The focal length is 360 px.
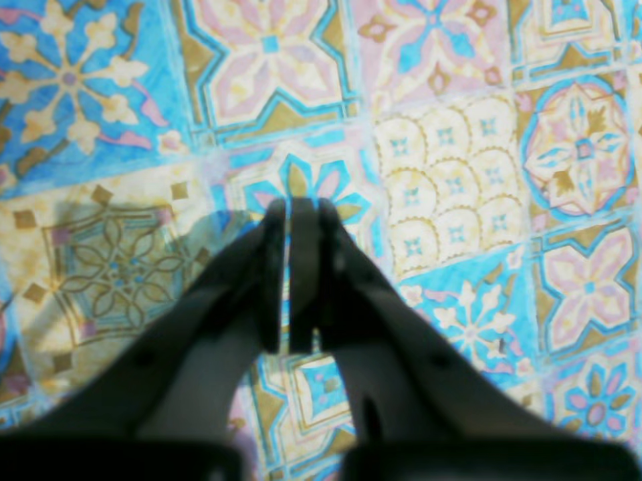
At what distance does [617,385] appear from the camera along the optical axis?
0.879 feet

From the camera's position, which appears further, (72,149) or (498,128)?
(498,128)

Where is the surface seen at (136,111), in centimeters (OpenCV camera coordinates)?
(-8.6, -6.0, 16.3)

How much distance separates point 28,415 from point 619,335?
36.1 centimetres

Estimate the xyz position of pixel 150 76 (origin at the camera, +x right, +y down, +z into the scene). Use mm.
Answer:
(-79, -76, 164)

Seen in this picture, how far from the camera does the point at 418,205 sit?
8.22 inches

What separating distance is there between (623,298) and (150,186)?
313 mm

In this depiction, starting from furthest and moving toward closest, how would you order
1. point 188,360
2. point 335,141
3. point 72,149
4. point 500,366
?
point 500,366, point 335,141, point 72,149, point 188,360

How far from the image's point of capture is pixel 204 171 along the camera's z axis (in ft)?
0.569

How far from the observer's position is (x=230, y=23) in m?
0.172

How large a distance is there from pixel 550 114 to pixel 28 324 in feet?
0.998

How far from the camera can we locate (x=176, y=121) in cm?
16.8

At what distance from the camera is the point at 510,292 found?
0.233 metres

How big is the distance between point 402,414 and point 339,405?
6.03 inches

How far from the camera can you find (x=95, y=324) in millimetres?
163

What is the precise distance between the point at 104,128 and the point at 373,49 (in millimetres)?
140

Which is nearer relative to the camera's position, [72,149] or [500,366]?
[72,149]

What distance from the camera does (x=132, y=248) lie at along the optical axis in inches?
6.53

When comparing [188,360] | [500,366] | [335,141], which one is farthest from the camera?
[500,366]

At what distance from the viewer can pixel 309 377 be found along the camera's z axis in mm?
198

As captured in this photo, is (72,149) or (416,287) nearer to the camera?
(72,149)

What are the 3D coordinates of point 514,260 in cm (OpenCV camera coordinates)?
(11.9, 1.3, 23.1)

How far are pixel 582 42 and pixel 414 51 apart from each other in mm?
116
